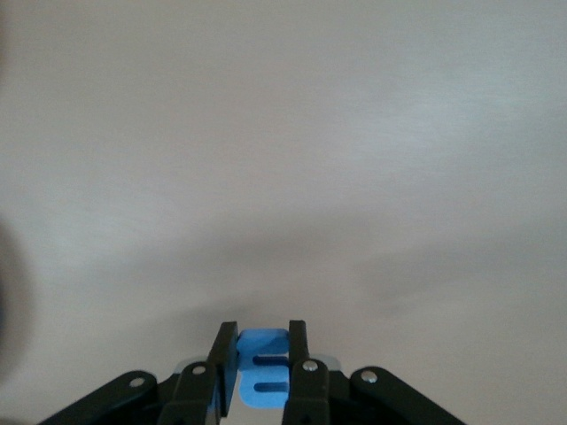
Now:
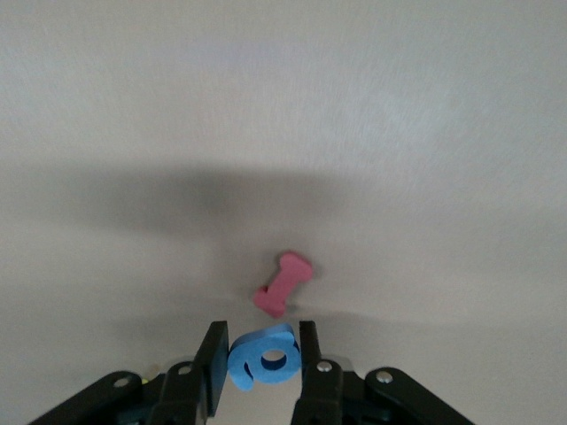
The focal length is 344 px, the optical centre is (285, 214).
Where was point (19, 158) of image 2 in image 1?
[476, 267]
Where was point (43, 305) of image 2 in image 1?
[520, 362]
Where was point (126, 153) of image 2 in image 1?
[551, 236]
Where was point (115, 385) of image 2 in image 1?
on the gripper
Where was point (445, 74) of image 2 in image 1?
out of view
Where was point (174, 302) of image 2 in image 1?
out of view
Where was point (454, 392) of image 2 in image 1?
out of view
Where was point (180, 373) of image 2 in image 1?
on the gripper
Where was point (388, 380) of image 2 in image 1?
on the gripper
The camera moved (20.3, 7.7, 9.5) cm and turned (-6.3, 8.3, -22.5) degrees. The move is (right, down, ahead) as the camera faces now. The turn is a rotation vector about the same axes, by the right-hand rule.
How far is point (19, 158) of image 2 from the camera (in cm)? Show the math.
Match in image 1: (476, 267)
Lens distortion: small
Corrected for the turn = (476, 267) rotated by (6.3, -8.3, 22.5) degrees = (389, 282)
Disparity in x = 389 - 19 = 370 px
Pixels from centre = 389 - 285 = 104 px
Depth = (focal length · move right - pixels from centre · move ahead) / disparity = (344 · 20.3 - 104 · 9.5) / 370 = (6983.2 - 988) / 370 = 5995.2 / 370 = 16.2 cm
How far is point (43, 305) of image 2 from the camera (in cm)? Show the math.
Match in image 1: (520, 362)
Lens distortion: small
Corrected for the turn = (520, 362) rotated by (6.3, -8.3, 22.5) degrees = (388, 371)
Disparity in x = 388 - 43 = 345 px
Pixels from centre = 388 - 285 = 103 px
Depth = (focal length · move right - pixels from centre · move ahead) / disparity = (344 · 20.3 - 103 · 9.5) / 345 = (6983.2 - 978.5) / 345 = 6004.7 / 345 = 17.4 cm
